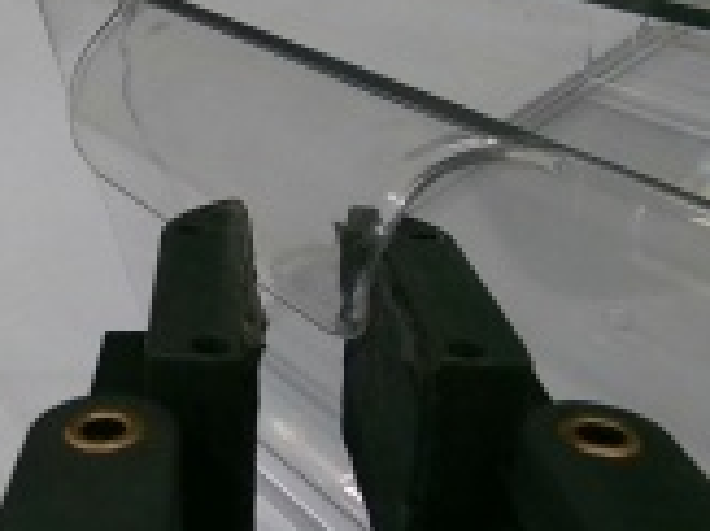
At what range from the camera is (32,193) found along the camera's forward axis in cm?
29.2

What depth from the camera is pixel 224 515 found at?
8.0 cm

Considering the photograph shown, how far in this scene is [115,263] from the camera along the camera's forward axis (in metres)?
0.259

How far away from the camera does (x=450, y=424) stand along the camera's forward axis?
0.078 metres

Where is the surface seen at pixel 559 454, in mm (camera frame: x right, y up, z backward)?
(15, -14, -72)

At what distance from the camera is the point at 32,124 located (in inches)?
12.93

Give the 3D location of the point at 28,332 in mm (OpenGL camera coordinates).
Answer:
(-86, -18, -240)

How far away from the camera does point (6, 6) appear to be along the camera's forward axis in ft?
1.381

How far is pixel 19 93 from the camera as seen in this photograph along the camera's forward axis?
0.348 metres

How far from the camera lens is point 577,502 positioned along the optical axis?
2.62 inches

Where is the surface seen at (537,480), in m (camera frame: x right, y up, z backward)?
(0.013, -0.016, -0.071)

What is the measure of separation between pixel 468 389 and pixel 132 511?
2.9 centimetres

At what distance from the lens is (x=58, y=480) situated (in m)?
0.063
